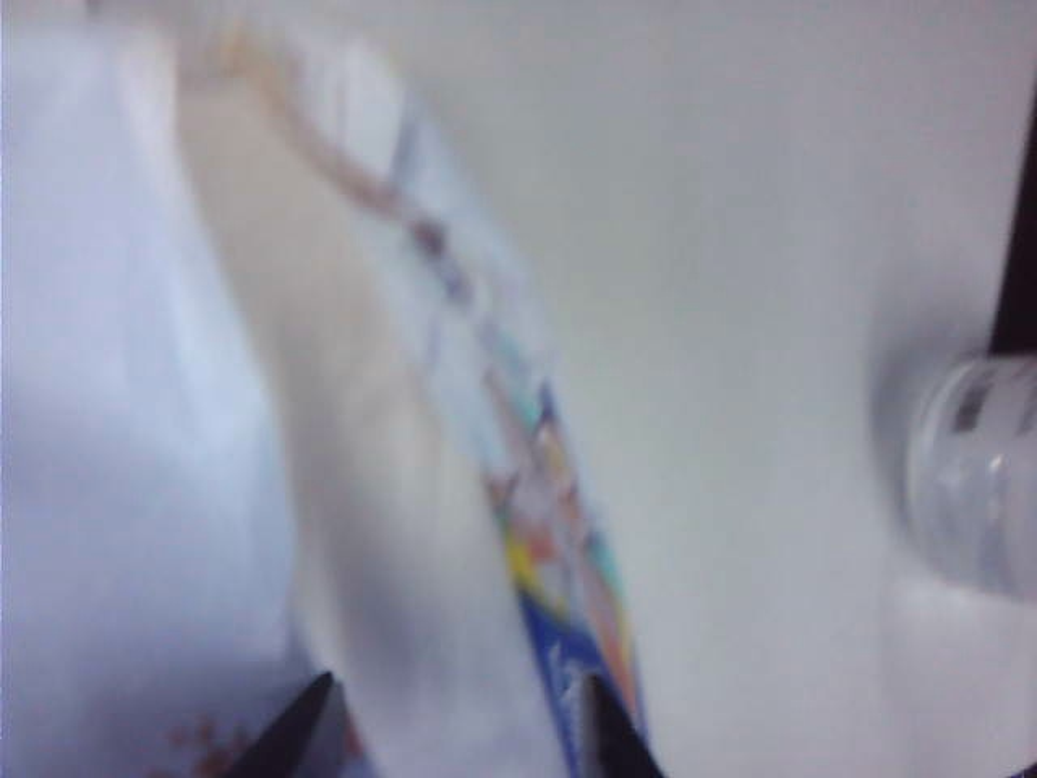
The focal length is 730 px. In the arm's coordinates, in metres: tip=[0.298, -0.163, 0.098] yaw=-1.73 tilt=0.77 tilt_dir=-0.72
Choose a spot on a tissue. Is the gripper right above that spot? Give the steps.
Tissue: pixel (357, 487)
Spot straight below the gripper: (334, 599)
Offset right in the image ≈ 0.003 m
Offset up in the image ≈ 0.024 m
Image right, in the arm's axes = (cos(yaw), sin(yaw)) = (cos(-1.73), sin(-1.73)) = (-0.159, -0.987)
Image up, in the arm's axes = (-sin(yaw), cos(yaw)) = (0.987, -0.159)
Move = offset right · image right + offset up · image up = 0.003 · (-0.159, -0.987) + 0.024 · (0.987, -0.159) = (0.023, -0.007) m
Goal = tip + move = (0.298, -0.163) + (0.023, -0.007) = (0.321, -0.170) m
Distance to move = √(0.023² + (-0.007)²) = 0.024 m
Lined up (within 0.02 m)? 0.024 ≥ 0.02, so no
